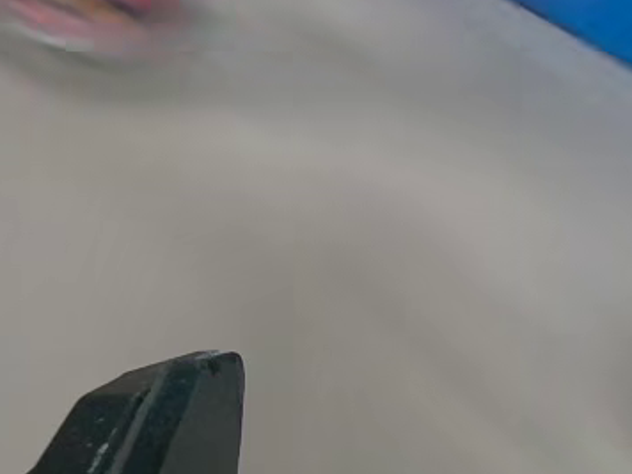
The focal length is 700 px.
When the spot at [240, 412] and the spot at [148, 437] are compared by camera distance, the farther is the spot at [240, 412].
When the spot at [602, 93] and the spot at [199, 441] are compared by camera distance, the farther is the spot at [602, 93].
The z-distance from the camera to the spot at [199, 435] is 7.6cm.
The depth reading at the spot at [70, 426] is 7.1cm.
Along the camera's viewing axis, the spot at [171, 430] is 7.0cm out.
